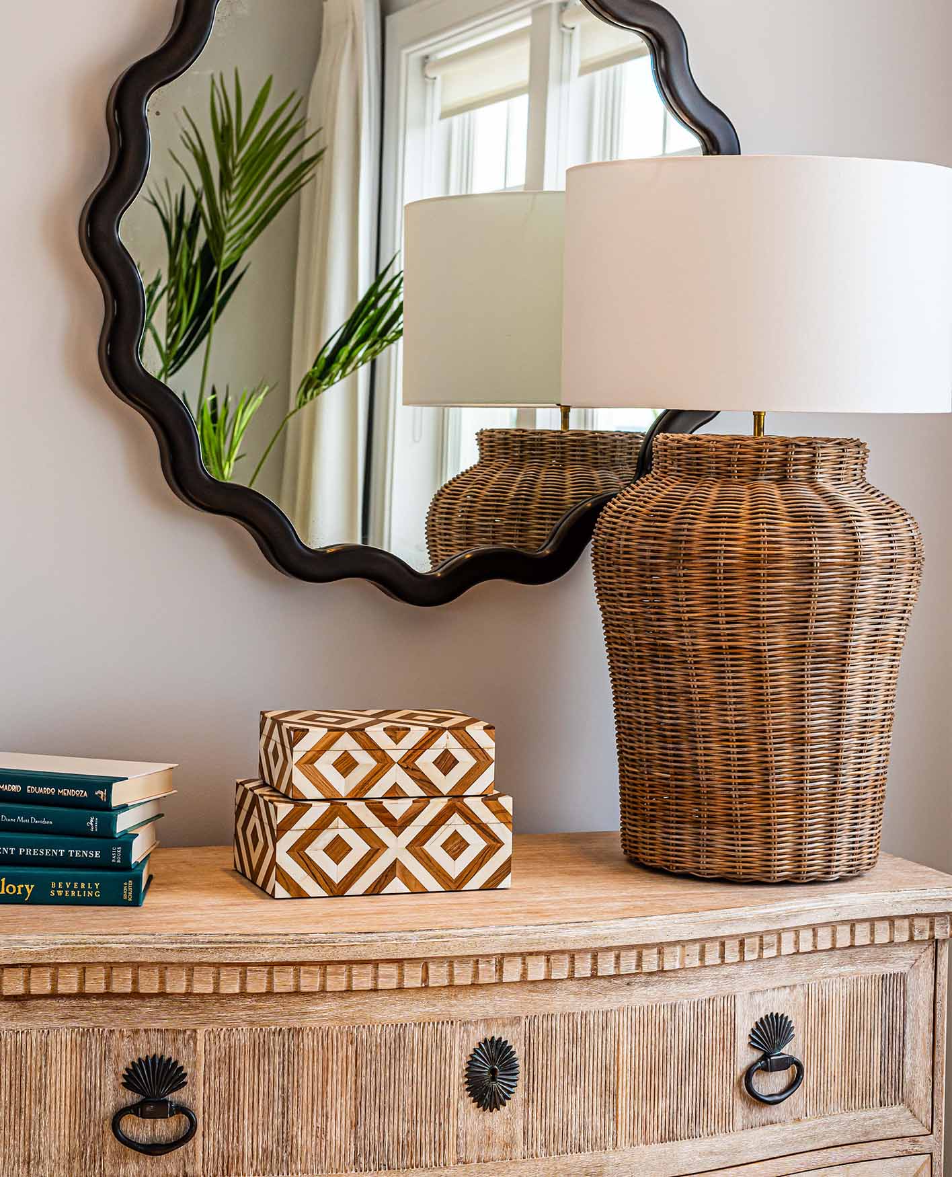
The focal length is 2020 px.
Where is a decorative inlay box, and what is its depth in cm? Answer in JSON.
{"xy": [371, 844], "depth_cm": 204.6}
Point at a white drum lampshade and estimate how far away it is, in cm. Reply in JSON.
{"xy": [760, 282], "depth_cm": 203.3}
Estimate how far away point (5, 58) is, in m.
2.18
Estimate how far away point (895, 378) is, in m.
2.06
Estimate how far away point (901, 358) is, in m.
2.06
